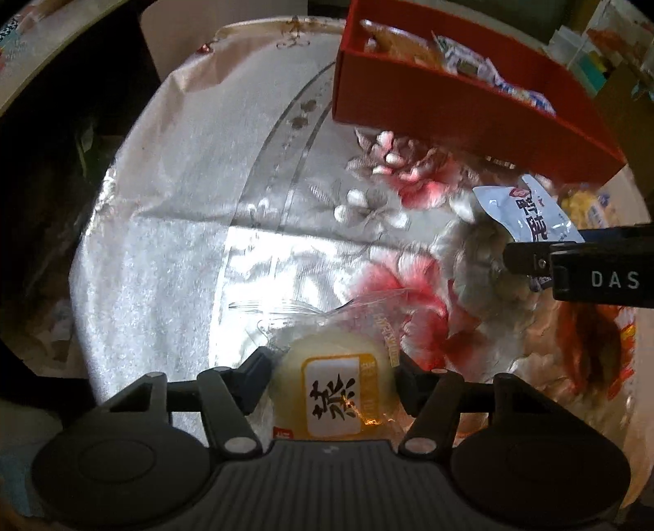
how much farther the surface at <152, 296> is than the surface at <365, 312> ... 2.6 centimeters
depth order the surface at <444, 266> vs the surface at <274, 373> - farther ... the surface at <444, 266>
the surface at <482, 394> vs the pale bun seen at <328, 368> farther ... the pale bun seen at <328, 368>
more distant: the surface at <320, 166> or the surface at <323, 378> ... the surface at <320, 166>
